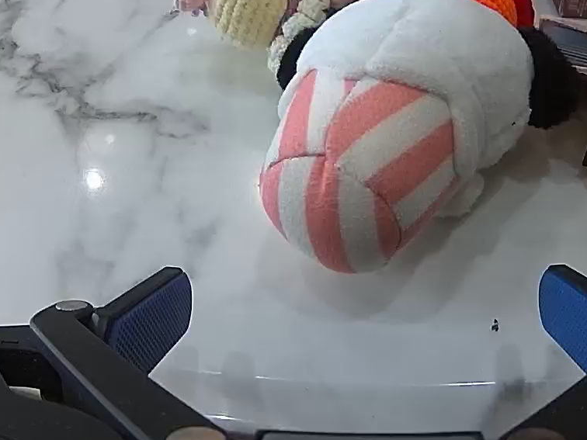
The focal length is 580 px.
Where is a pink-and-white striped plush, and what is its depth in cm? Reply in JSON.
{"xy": [389, 122], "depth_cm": 15.5}
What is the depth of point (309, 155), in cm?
15.2
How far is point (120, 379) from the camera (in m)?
0.07
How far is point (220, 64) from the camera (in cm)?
27.1
